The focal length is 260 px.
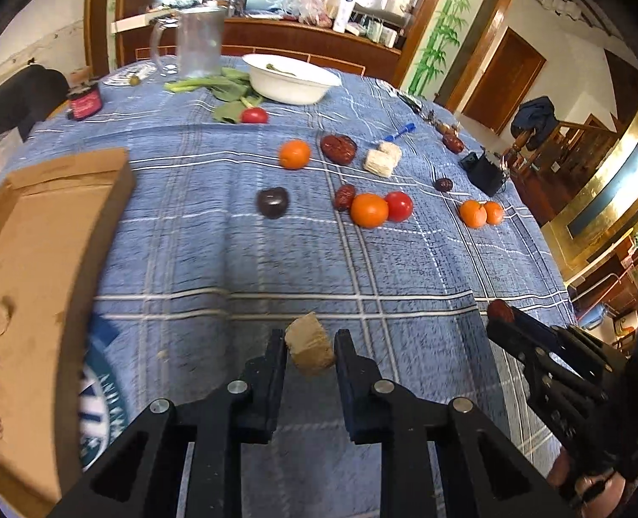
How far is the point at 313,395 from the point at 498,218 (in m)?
0.318

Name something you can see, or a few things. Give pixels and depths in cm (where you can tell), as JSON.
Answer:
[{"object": "cardboard box", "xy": [38, 255]}, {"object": "tan block", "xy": [310, 344], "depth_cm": 10.2}]

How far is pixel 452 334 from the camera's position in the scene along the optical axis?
0.188m

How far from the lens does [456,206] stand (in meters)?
0.297

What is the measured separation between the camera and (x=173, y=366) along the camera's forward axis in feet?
0.419

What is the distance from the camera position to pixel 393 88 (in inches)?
20.35

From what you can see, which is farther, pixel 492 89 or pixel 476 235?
pixel 492 89

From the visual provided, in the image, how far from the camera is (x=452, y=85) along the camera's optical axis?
779mm

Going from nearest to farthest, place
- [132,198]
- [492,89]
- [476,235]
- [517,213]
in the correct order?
1. [132,198]
2. [476,235]
3. [517,213]
4. [492,89]

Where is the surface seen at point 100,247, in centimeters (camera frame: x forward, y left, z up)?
(13.7, 15.7, 1.0)

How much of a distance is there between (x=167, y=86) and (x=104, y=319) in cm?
39.0

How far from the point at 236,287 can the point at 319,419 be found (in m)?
0.101

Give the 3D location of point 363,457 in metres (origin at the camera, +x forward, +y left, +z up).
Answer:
(0.124, -0.029, -0.121)

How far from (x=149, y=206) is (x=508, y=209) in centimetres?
48.0

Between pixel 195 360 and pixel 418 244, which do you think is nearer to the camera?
pixel 195 360

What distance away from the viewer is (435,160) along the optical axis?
35.0 centimetres

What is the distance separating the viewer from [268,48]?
0.676 m

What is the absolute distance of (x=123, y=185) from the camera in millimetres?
166
